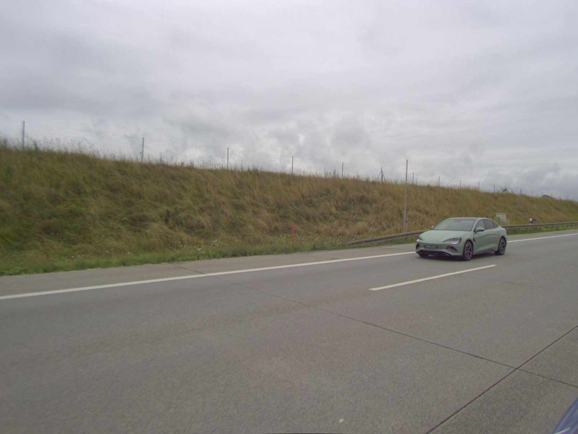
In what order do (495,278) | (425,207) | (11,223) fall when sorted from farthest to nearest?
(425,207) > (11,223) > (495,278)

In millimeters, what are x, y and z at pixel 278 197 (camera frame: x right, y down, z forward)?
(-636, -1137, 21915)

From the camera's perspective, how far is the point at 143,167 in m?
19.1

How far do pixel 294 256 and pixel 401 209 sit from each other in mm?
17723

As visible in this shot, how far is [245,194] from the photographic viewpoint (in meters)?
20.9

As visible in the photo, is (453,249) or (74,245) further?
(74,245)

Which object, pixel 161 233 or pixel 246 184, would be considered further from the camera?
pixel 246 184

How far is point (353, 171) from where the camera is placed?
29195 millimetres

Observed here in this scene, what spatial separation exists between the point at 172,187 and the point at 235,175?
442 centimetres

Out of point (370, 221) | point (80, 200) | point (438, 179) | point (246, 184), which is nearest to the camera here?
point (80, 200)

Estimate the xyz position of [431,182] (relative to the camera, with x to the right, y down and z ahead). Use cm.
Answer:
(1497, -350, 3688)

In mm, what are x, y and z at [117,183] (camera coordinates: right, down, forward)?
(-8116, -1525, 17409)

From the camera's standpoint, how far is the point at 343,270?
970cm

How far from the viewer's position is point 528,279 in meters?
8.13

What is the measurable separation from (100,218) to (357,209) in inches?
634

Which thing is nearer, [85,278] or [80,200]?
[85,278]

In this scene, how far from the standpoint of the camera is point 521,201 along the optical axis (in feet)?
159

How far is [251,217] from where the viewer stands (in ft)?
62.5

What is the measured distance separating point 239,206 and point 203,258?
7.27 metres

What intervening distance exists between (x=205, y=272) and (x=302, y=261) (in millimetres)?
3425

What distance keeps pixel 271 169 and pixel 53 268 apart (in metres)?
15.7

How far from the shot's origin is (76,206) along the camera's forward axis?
48.9ft

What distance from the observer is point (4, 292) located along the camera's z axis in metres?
7.20
